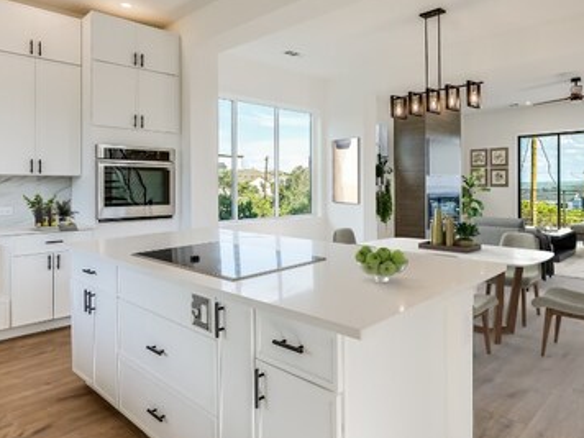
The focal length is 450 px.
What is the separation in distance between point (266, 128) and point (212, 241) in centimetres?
366

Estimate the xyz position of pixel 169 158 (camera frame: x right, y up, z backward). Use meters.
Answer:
(-1.20, 0.63, -4.60)

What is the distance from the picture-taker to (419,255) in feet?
7.33

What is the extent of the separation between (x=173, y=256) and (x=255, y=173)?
3.91 metres

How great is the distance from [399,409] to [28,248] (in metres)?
3.47

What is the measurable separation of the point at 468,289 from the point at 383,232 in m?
5.42

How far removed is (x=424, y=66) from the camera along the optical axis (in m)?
5.28

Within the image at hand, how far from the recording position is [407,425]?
153cm

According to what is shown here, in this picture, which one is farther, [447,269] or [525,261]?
[525,261]

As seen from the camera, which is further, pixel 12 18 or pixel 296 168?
pixel 296 168

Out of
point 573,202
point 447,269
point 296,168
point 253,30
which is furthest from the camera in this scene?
point 573,202

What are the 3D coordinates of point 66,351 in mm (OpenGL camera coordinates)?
(-1671, -980, -3662)

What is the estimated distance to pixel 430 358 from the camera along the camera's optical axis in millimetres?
1639

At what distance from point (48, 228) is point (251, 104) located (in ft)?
9.84

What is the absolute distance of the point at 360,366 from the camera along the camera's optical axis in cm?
136

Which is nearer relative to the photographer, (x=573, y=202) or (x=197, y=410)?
(x=197, y=410)

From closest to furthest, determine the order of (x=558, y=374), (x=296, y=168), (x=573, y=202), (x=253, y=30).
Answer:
(x=558, y=374)
(x=253, y=30)
(x=296, y=168)
(x=573, y=202)

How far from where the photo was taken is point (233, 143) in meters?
5.92

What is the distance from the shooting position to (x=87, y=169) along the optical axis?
13.8 feet

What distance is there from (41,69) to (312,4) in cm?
249

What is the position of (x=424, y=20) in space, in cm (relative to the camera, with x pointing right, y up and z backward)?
(136, 204, -432)

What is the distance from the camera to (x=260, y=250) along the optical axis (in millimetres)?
2557

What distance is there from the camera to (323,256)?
2.27 m
